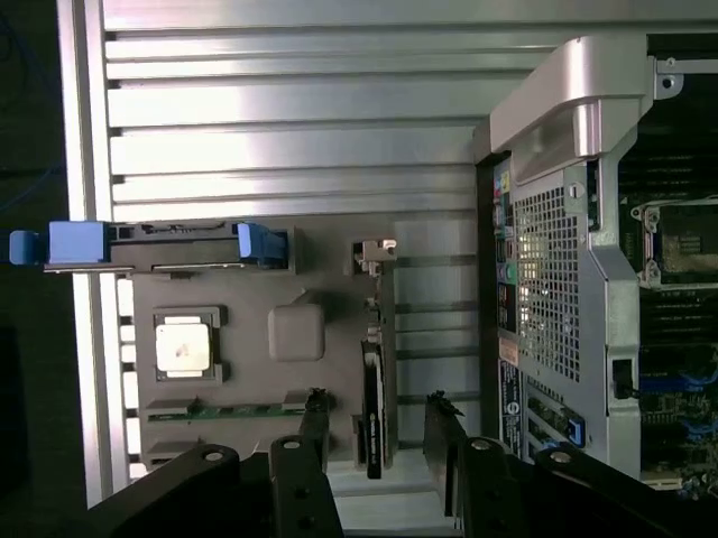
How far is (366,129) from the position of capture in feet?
1.230

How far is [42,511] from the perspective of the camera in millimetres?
1198

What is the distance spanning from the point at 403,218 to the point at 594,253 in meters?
0.179

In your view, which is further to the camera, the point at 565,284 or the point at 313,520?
the point at 565,284

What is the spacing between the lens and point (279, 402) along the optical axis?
37.3 cm

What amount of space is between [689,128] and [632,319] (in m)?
0.232

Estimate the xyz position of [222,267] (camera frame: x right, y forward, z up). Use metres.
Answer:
(-0.069, 0.225, 0.003)

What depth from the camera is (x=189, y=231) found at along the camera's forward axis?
22.2 centimetres

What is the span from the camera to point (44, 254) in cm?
22.2

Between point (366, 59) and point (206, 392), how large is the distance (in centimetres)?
31.3

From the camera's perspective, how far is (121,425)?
0.376 metres

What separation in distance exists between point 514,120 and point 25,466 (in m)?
1.508

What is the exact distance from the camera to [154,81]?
370 millimetres

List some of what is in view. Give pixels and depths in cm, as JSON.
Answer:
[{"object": "gpu", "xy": [375, 387], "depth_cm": 30.0}]

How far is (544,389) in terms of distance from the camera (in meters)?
0.299

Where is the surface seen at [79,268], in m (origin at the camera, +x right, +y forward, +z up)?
(-0.140, 0.219, 0.003)

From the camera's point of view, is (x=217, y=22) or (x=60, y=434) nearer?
(x=217, y=22)
